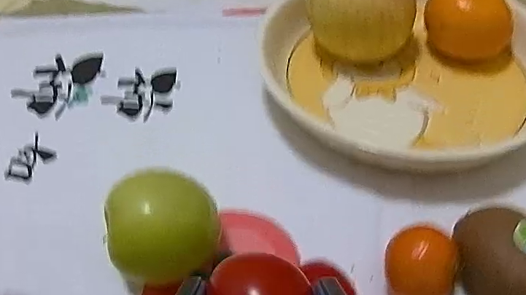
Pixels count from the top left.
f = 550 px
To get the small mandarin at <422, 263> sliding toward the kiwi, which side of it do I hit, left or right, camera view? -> left
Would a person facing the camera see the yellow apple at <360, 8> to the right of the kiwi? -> yes
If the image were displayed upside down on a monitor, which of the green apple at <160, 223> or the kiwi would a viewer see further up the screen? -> the kiwi
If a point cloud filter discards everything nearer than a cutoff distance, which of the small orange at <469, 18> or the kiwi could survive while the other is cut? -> the small orange
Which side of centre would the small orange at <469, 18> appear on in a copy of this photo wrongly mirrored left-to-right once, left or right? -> left
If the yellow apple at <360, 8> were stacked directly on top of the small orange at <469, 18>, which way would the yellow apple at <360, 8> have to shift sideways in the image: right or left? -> right
